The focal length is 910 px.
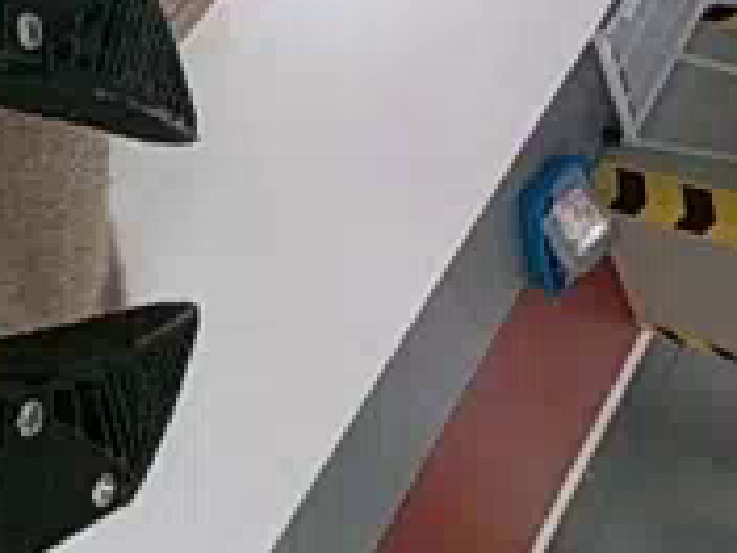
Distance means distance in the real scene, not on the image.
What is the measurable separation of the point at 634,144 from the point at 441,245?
6.452 ft

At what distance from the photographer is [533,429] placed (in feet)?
8.695

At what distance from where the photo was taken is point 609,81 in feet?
6.921

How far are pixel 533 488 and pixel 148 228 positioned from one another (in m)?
2.590

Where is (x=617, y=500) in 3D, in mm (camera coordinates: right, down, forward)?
(931, 832, 3331)

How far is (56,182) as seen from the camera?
0.269 m

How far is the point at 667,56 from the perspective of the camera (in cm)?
227.7

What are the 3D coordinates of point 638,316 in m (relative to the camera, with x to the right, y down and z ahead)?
(0.865, 0.128, 2.822)

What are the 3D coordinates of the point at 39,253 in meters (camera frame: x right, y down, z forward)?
(-0.092, -0.007, 0.276)

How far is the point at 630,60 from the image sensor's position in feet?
7.001

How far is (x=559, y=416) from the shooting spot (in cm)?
274.4

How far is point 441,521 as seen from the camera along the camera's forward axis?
2.380 meters

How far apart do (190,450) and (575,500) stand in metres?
2.862

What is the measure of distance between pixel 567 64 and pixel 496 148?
0.075 meters

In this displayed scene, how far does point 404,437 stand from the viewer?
2090 millimetres

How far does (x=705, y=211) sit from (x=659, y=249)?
233 millimetres

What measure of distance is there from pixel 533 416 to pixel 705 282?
2.082 feet

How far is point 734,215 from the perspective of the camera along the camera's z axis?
2.098m

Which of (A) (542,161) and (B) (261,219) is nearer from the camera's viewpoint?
(B) (261,219)

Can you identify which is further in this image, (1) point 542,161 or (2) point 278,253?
(1) point 542,161
